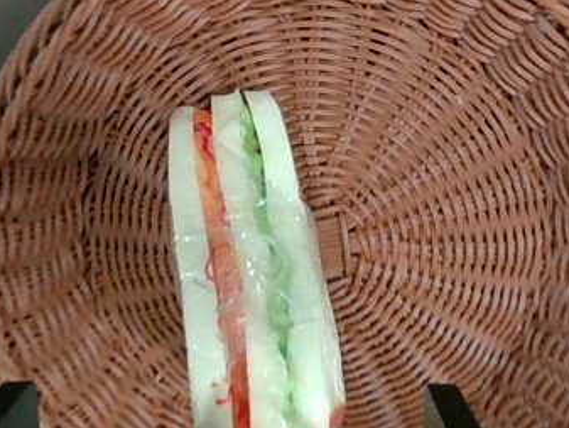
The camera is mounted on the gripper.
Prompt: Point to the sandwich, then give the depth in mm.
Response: (250,283), 228 mm

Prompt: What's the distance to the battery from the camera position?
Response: This photo doesn't show any battery.

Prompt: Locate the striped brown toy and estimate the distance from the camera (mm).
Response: I'd need a view that shows the striped brown toy, and this one doesn't.

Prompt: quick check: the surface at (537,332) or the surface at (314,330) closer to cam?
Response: Closer: the surface at (314,330)

